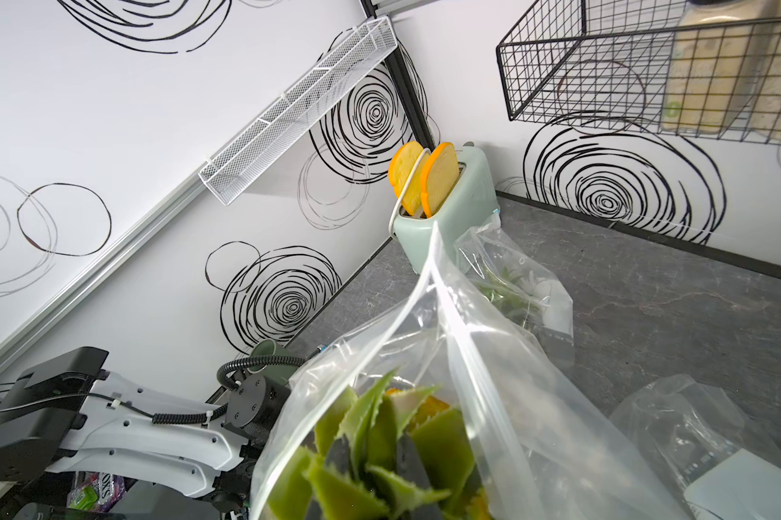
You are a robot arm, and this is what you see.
Report the longest visible dimension of the white basket at pixel (294, 112). I need it in centimetres.

45.7 centimetres

How wide is the white basket at pixel (294, 112) where the fingers would close on it, in centimetres?

9.0 centimetres

